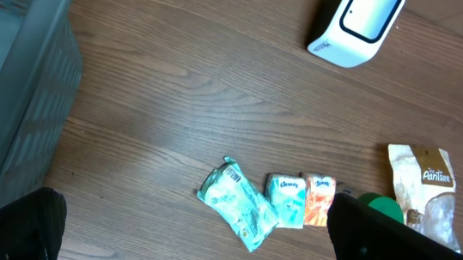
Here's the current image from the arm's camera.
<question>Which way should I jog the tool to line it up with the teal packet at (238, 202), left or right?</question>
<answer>right</answer>
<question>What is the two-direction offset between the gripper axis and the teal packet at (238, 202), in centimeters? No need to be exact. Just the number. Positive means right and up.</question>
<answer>[6, -23]</answer>
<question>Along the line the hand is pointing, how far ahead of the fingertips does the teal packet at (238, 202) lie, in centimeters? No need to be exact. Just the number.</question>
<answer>23</answer>
